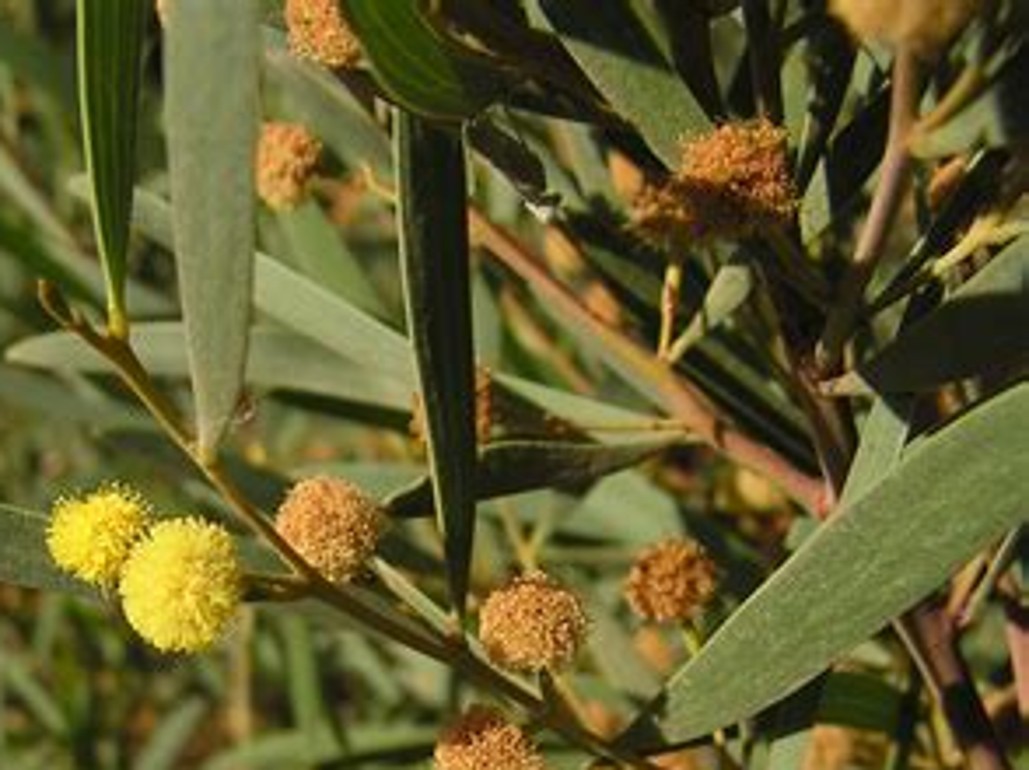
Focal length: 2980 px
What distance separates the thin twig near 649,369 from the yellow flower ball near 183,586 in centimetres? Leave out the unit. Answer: 5.8
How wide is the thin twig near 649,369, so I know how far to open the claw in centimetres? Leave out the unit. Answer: 0.2
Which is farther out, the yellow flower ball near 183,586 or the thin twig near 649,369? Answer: thin twig
